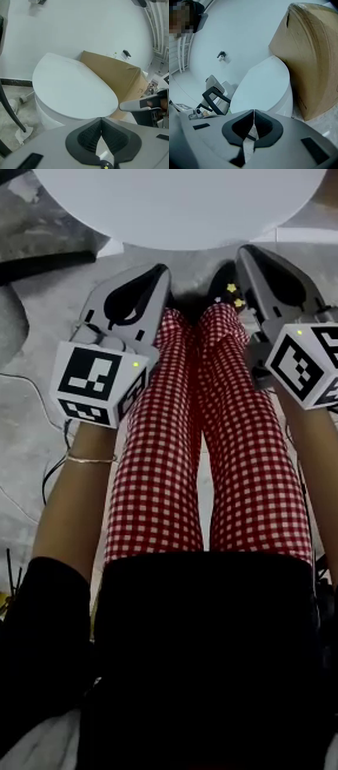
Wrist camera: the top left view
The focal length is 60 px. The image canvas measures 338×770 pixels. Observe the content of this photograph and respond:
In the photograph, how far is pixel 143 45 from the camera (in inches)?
49.92

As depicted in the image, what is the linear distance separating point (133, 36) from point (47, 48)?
68.18 inches

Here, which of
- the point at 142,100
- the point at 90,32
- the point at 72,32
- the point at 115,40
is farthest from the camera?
the point at 115,40

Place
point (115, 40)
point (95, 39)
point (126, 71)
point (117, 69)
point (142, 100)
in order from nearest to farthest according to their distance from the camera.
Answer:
1. point (142, 100)
2. point (126, 71)
3. point (117, 69)
4. point (95, 39)
5. point (115, 40)

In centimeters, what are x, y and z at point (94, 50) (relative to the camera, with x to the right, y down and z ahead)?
(13.7, -53.5, 91.5)

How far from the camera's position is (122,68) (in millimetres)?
331

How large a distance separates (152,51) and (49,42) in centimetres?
398.3

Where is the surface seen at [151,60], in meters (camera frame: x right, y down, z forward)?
(3.653, -1.447, 2.129)

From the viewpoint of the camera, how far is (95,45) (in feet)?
2.87

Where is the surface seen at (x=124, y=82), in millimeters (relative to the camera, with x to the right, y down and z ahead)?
(231, -16, 320)

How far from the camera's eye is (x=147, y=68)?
7.705ft

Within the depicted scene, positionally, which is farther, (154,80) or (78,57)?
(154,80)

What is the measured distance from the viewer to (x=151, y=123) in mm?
93

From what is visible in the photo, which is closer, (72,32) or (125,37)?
(72,32)

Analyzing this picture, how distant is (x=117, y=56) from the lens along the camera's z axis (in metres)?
1.15

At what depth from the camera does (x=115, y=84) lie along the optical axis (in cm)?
36.8

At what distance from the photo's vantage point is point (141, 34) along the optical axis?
1.02 meters

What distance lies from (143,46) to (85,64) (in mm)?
2211

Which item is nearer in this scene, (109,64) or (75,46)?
(109,64)

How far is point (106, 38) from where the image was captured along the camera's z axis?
0.86 m

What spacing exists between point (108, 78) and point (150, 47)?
3132 mm

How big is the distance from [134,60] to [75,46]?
1768mm

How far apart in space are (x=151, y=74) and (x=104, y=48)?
180.64 inches
